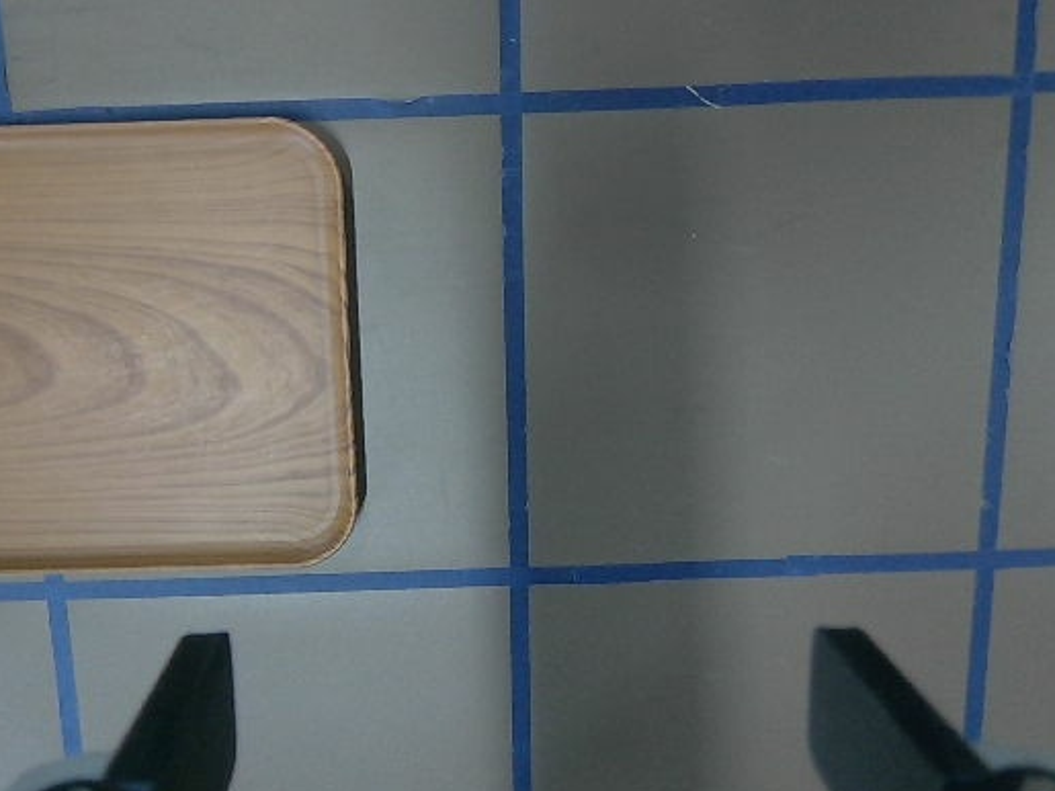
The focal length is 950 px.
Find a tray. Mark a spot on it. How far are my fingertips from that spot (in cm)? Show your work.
Where the fingertips would meet: at (515, 653), depth ≈ 16.0 cm
Tray: at (64, 339), depth ≈ 47.3 cm
Forward = object depth − fingertip depth = 47.3 − 16.0 = 31.3 cm
Right of the fingertips ≈ -20.0 cm
Down from the fingertips ≈ -4.4 cm
Total distance = √(forward² + right² + down²) = √(31.3² + (-20.0)² + (-4.4)²) = 37.4 cm
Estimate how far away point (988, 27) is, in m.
0.45
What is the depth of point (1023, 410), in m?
0.48
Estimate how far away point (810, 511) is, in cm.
48.8
